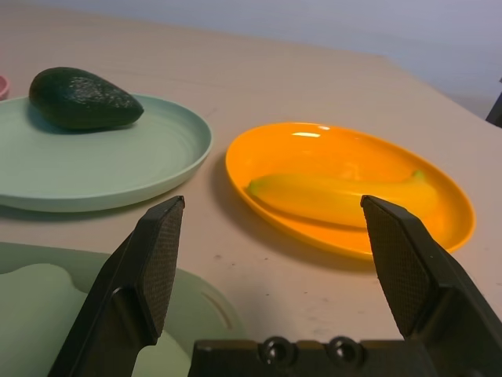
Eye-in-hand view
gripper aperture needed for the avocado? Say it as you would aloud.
Five centimetres.
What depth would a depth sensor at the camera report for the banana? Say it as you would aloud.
Twenty centimetres.
